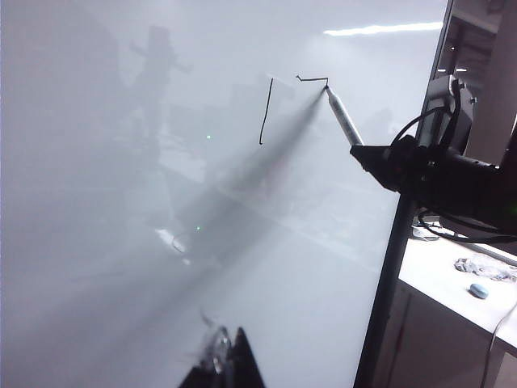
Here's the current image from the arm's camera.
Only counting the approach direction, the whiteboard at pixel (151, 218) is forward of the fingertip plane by 0.282 meters.
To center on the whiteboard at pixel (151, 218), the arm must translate left.
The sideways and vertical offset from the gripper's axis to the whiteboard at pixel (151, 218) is 0.121 meters to the left and 0.144 meters down.
